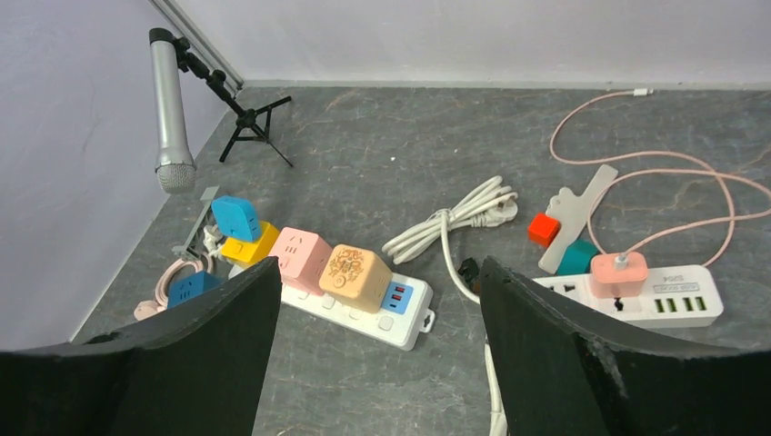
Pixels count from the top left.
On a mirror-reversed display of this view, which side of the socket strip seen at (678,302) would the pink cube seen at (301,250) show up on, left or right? Right.
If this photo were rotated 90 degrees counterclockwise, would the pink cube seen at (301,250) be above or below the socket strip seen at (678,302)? Below.
